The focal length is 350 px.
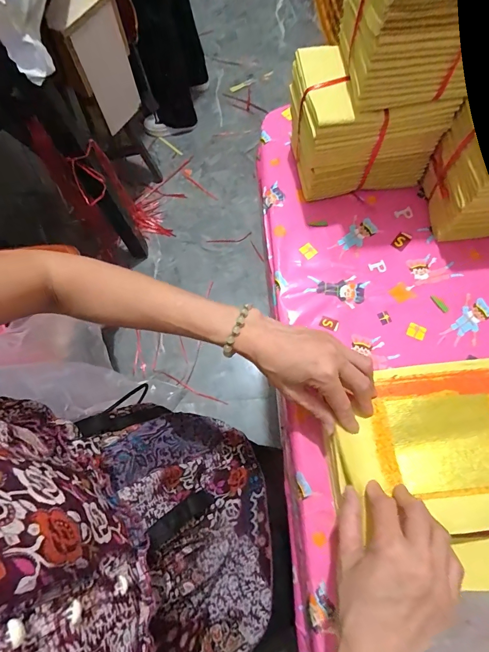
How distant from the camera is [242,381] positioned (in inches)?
47.41

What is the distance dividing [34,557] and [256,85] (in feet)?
6.113

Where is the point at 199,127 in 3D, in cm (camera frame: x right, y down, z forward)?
(-19.5, -86.6, 153.2)

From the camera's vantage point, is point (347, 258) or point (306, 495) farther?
point (347, 258)

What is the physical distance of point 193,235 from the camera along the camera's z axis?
136.4 cm

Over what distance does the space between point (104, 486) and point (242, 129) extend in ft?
4.983

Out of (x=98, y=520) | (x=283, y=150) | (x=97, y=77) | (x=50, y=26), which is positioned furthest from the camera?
(x=97, y=77)

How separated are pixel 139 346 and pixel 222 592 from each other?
89.8cm

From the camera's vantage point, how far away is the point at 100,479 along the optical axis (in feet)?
1.040

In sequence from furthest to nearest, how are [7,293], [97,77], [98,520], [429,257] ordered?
[97,77] > [429,257] > [7,293] > [98,520]

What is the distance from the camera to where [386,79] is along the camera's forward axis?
1.139 ft

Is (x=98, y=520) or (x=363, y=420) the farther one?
(x=363, y=420)

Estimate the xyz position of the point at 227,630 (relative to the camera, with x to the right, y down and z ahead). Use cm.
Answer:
(-2.2, 40.8, 47.0)

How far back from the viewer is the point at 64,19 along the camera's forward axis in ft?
2.756

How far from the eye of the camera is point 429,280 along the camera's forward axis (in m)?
0.457

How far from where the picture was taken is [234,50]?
159.3cm

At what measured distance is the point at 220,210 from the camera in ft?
4.588

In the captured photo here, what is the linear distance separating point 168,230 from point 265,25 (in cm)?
109.8

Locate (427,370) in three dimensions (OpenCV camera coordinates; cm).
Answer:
(20.0, 4.9, 38.3)

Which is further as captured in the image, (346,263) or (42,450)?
(346,263)

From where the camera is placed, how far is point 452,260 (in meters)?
0.463

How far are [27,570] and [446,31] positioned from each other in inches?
20.02

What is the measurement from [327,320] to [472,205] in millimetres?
207
